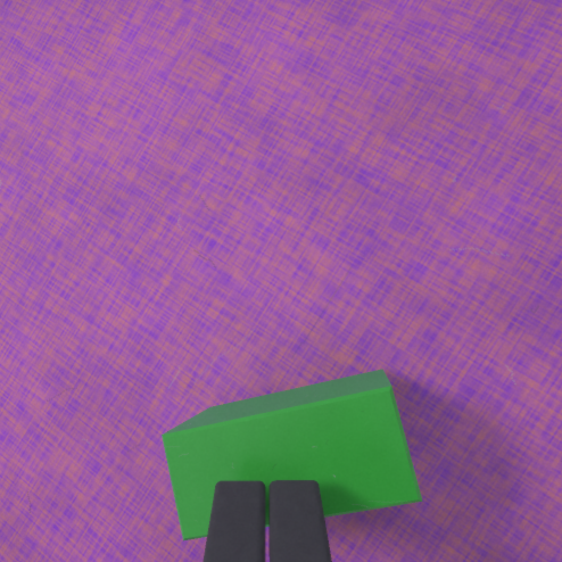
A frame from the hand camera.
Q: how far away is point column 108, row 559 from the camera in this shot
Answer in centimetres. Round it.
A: Approx. 18 centimetres.
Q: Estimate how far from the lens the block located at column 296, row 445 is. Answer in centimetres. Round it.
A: Approx. 12 centimetres.
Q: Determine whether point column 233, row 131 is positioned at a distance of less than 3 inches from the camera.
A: No.
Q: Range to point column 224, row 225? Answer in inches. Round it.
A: Approx. 7 inches.
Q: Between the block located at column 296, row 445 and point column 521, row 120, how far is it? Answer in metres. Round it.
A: Approx. 0.14 metres.
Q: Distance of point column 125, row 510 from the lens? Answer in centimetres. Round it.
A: Approx. 18 centimetres.
